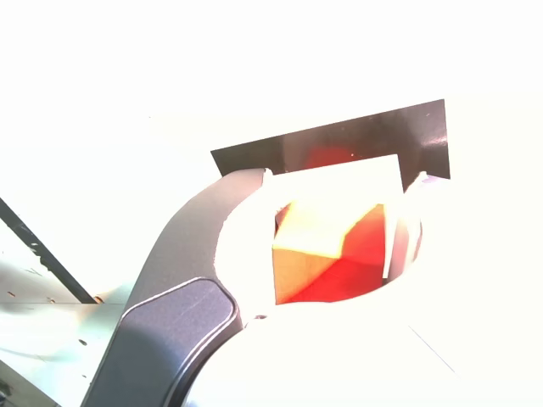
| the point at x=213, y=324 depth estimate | 0.064 meters |
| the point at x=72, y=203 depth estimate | 0.205 meters |
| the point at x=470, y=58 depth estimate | 0.104 meters |
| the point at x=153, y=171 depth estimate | 0.171 meters |
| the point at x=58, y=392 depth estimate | 0.477 meters |
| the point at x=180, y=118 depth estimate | 0.147 meters |
